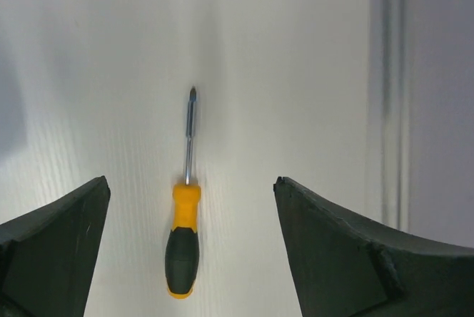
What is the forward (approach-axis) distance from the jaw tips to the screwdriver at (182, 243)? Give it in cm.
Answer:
2.7 centimetres
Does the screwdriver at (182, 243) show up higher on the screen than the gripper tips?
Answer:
no
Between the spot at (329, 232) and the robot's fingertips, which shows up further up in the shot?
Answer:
the robot's fingertips
